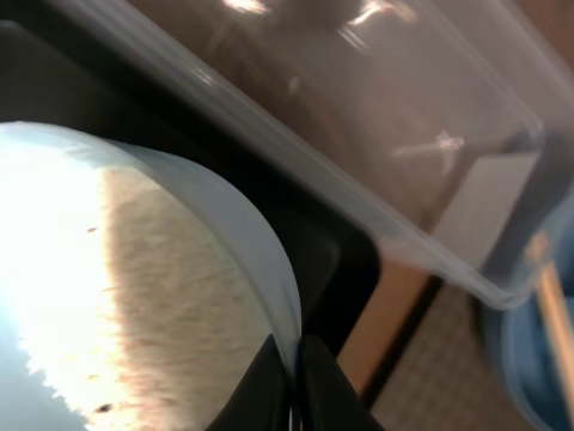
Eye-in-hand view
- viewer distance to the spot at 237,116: 16 cm.
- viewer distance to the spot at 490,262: 24 cm.
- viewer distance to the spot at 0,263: 12 cm.
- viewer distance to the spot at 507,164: 27 cm.
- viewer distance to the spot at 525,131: 26 cm.
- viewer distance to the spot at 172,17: 23 cm.
